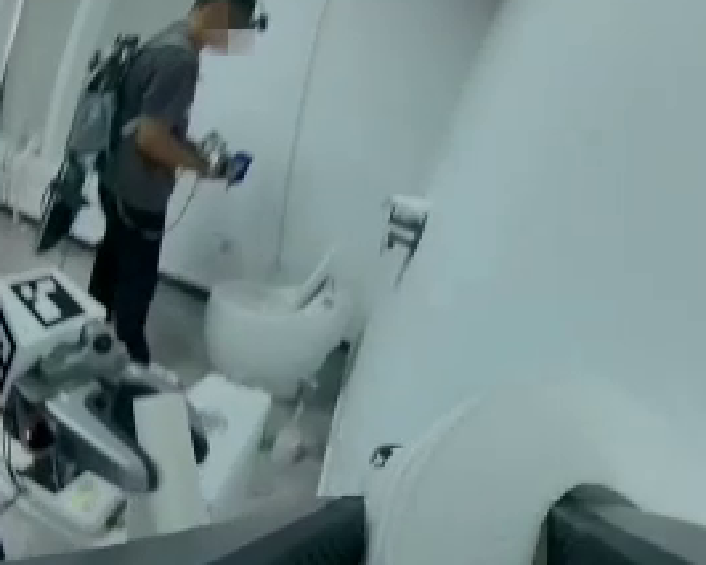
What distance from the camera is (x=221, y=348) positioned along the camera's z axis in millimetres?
1942

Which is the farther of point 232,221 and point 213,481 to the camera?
point 232,221

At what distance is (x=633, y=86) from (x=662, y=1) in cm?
9.9

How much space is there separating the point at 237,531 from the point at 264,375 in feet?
6.288

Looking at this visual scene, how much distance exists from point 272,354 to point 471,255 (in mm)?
1462

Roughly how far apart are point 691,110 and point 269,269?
2357 millimetres

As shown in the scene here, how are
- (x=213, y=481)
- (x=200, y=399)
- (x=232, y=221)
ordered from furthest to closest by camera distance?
(x=232, y=221), (x=200, y=399), (x=213, y=481)

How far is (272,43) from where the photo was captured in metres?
2.093

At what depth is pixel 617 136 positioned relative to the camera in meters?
0.263

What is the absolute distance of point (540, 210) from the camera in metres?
0.370

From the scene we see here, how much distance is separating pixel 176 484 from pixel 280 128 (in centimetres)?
220.9

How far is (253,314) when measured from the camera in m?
1.854

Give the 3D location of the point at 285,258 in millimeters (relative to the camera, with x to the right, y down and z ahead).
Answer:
(-396, -139, 2390)

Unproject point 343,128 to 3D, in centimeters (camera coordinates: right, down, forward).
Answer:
(-7.1, -84.2, 217.0)

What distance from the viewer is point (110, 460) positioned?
9.87 inches

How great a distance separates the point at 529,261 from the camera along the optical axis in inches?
13.86

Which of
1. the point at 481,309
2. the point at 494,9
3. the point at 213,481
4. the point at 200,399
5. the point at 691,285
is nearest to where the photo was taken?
the point at 691,285

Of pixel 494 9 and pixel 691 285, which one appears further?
pixel 494 9

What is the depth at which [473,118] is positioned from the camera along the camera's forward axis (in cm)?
117.1

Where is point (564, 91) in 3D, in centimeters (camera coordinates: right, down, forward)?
(25.0, -24.4, 42.6)

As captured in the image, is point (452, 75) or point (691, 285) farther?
point (452, 75)

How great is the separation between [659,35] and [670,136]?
0.418 ft

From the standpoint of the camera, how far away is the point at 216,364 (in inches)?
78.97
